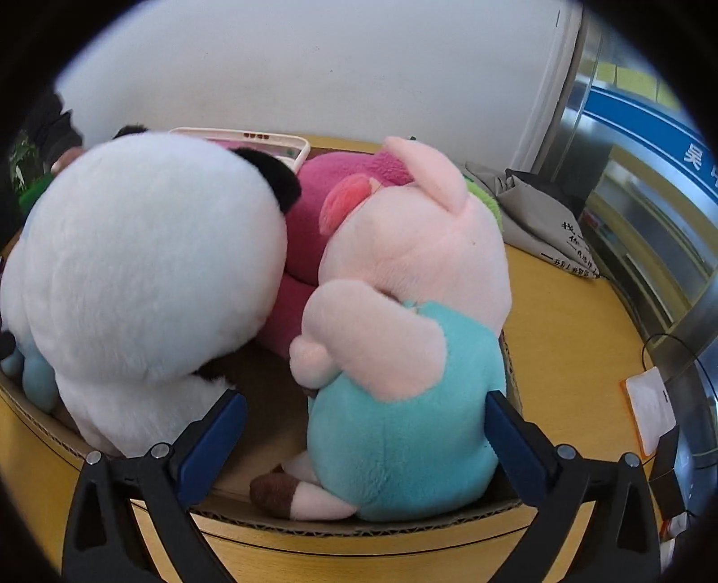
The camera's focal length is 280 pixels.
Q: I want to know how far the pink-rimmed tray at x=251, y=139 is from the magenta plush at x=305, y=224. A rough figure will do. Answer in a sentence.
A: The actual distance between the pink-rimmed tray at x=251, y=139 and the magenta plush at x=305, y=224 is close to 5 inches.
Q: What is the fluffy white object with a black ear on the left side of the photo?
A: It is a plush toy animal.
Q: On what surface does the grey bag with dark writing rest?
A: A yellowish wooden tabletop
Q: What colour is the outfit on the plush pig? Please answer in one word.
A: Turquoise
